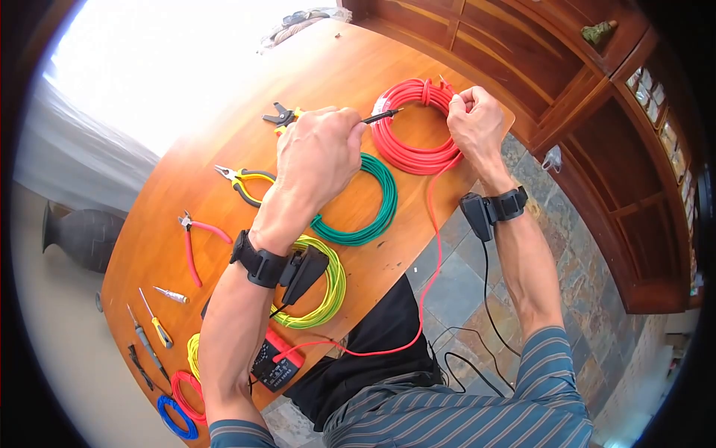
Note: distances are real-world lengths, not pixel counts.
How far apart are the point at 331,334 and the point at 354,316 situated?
46mm

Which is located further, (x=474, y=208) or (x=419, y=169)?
(x=419, y=169)

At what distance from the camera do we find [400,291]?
1.838 ft

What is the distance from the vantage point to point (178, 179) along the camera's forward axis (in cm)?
37.8

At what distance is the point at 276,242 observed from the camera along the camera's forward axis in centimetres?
19.7

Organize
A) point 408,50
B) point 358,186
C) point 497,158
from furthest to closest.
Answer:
point 408,50
point 358,186
point 497,158

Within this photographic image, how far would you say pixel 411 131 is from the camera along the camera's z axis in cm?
36.7

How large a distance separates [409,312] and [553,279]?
0.375 metres

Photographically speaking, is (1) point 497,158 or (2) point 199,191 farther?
(2) point 199,191

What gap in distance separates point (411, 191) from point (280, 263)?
223mm

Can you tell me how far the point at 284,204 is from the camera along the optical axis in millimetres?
202

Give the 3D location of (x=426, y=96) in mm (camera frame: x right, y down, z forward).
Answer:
(113, -218, 343)

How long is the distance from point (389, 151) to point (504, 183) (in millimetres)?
176

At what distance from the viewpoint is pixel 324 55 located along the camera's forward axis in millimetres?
423

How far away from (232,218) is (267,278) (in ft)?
0.718

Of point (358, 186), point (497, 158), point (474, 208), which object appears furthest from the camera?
point (358, 186)

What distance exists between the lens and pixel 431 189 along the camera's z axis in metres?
0.330

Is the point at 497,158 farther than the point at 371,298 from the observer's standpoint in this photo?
No

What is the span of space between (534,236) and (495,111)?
174 millimetres

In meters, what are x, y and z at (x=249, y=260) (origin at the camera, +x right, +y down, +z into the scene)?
(-0.103, 0.035, 0.190)

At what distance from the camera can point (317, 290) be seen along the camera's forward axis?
0.319 metres

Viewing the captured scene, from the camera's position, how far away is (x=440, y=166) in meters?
0.321

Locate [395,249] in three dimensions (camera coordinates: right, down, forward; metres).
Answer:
(0.050, 0.041, 0.332)
